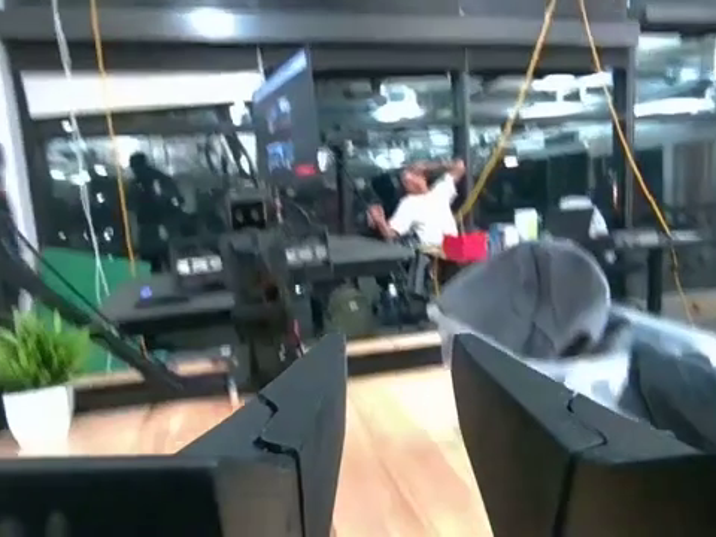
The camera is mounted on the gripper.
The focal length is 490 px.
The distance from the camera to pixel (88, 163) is 335cm.
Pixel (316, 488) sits 7cm from the camera.
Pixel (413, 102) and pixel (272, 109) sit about 239cm from each other.
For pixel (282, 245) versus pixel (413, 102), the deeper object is pixel (413, 102).
